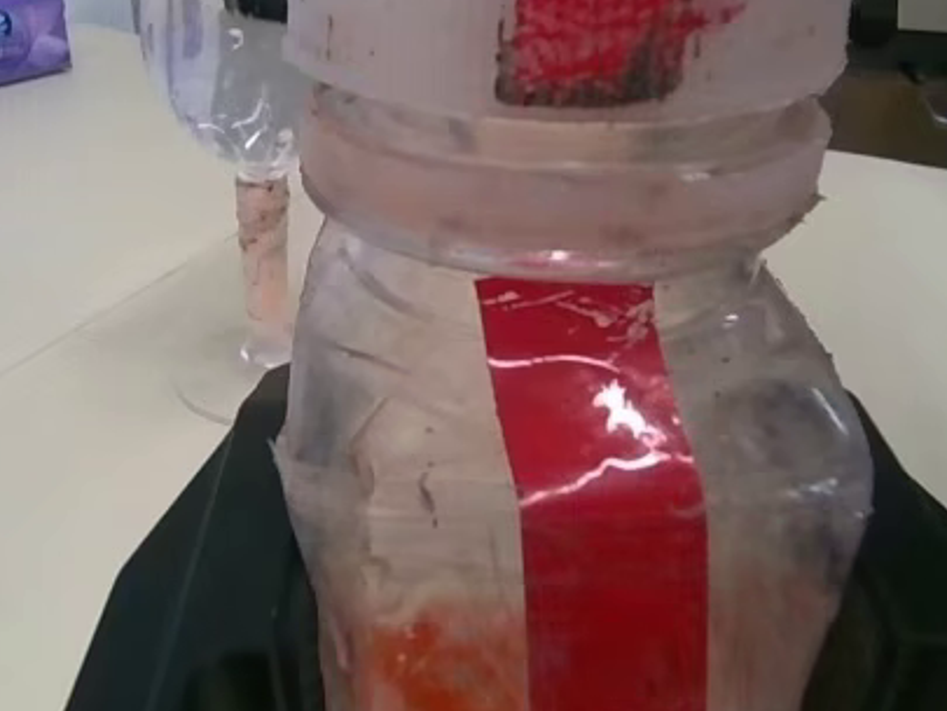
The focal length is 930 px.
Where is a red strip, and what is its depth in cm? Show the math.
Location: (597, 443)
Opposite edges: (525, 567), (704, 547)
Size in pixels = sqrt((704 - 525)^2 + (567 - 547)^2) = 180 px
Real size: about 1.1 cm
Depth = focal length * real size / size in pixels = 930 * 1.1 / 180 = 5.7 cm
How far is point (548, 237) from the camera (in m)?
0.060
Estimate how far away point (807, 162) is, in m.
0.063
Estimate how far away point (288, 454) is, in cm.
6.7
